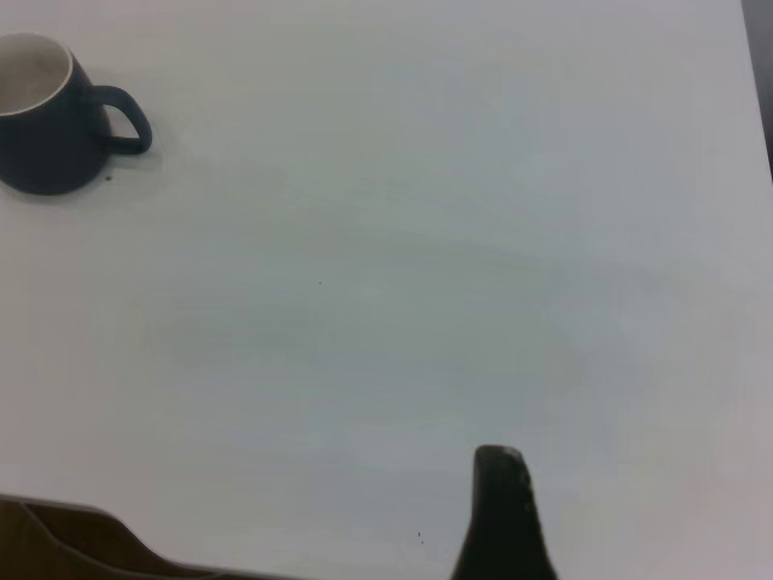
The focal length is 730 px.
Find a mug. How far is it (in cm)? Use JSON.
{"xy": [57, 141], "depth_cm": 51.8}
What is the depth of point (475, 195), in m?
0.572
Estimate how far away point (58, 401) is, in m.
0.485
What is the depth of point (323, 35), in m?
0.654
